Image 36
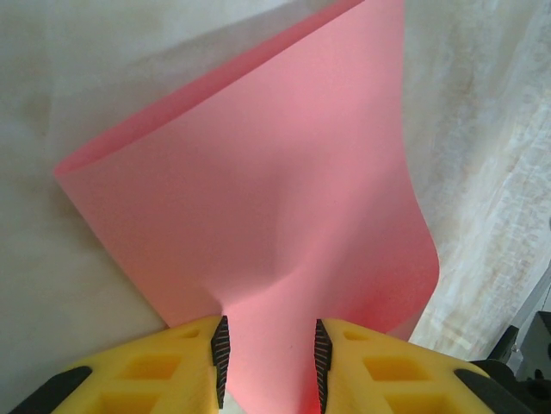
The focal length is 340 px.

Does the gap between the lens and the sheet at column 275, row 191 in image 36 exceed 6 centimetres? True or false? True.
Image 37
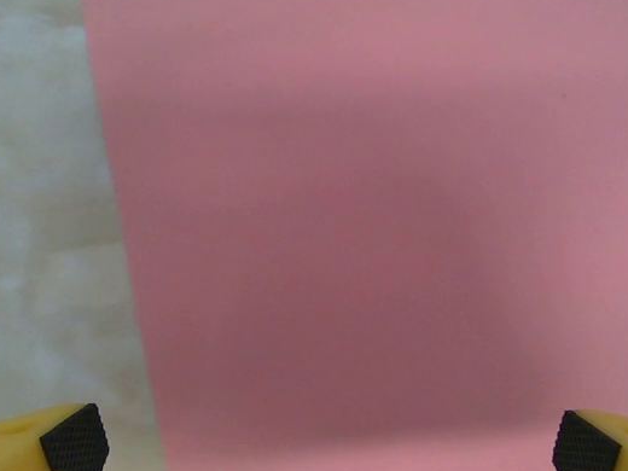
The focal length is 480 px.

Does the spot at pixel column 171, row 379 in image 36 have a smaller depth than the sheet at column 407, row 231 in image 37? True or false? True.
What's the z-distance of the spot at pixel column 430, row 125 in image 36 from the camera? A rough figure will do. About 14 centimetres.
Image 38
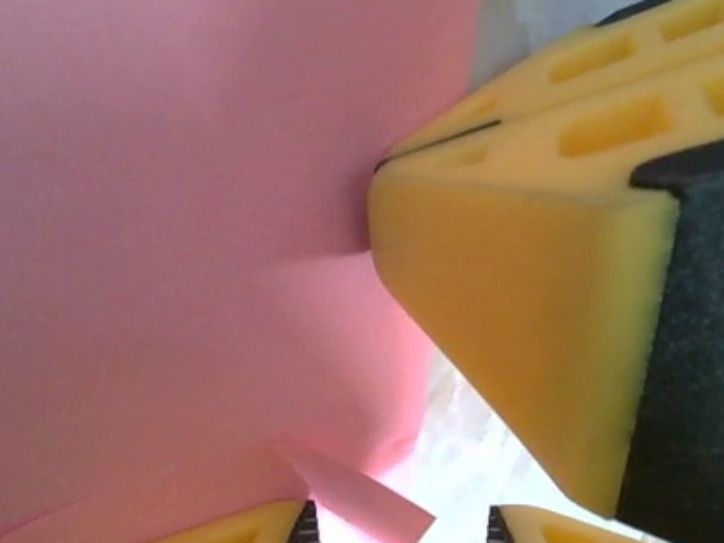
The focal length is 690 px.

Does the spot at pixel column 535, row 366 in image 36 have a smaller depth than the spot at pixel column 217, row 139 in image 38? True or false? False.
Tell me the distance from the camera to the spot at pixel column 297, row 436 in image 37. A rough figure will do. About 11 centimetres.
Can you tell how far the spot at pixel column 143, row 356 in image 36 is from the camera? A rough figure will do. About 7 centimetres.
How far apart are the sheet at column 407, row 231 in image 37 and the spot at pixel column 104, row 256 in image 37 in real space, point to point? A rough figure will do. About 8 centimetres.
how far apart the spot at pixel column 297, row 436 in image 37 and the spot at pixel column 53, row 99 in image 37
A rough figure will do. About 11 centimetres.
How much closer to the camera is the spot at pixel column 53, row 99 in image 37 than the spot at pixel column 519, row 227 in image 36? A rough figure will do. 17 centimetres.
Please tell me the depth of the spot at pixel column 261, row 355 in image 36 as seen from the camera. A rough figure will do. About 11 centimetres.
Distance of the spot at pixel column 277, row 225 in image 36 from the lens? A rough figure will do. About 10 centimetres.
